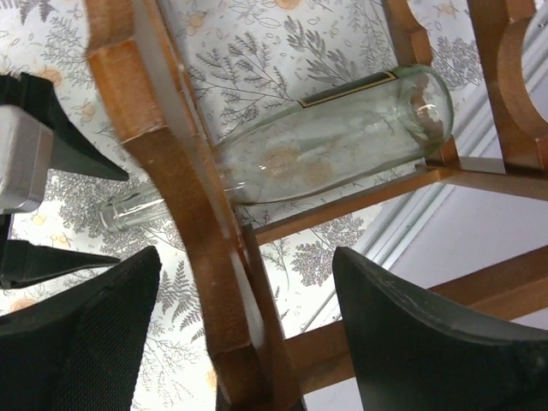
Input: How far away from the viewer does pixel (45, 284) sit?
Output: About 0.362 m.
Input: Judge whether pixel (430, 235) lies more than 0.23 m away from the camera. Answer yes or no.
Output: Yes
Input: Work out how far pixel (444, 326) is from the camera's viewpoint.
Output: 0.072 m.
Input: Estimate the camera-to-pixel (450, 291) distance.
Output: Its depth is about 0.146 m.
